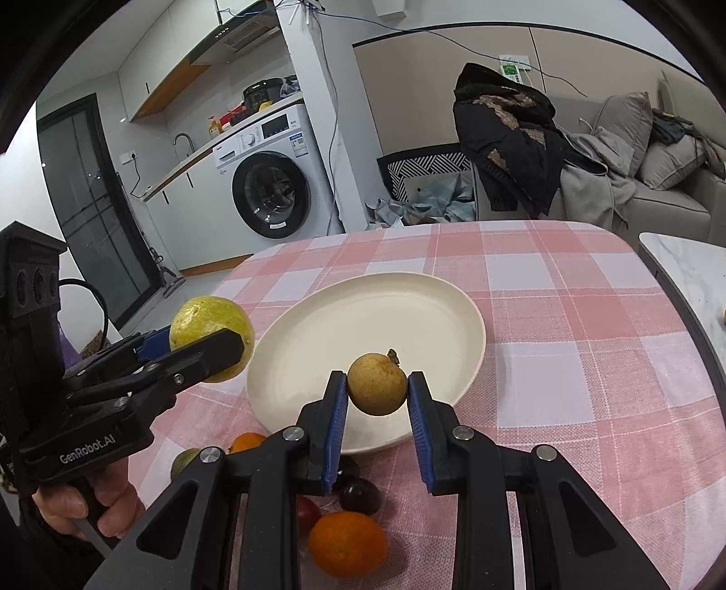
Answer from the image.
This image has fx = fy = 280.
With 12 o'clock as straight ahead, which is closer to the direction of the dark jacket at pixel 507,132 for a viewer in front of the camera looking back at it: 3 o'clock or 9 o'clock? 9 o'clock
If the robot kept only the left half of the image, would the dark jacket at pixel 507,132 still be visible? No
